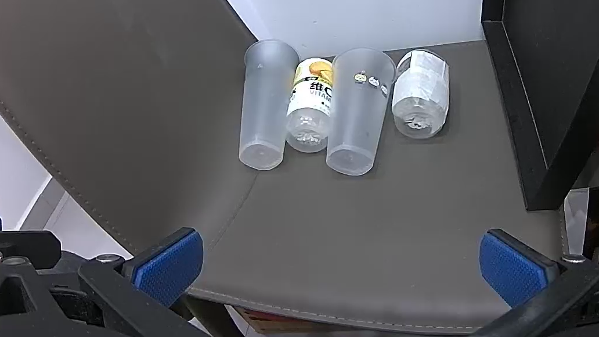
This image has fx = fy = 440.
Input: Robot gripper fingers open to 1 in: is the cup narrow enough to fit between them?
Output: No.
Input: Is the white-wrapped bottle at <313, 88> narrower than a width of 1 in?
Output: No.
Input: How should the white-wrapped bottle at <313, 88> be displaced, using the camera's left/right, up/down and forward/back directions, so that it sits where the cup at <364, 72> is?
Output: Right: 2.5 in, up: 0.7 in and back: 0.9 in.
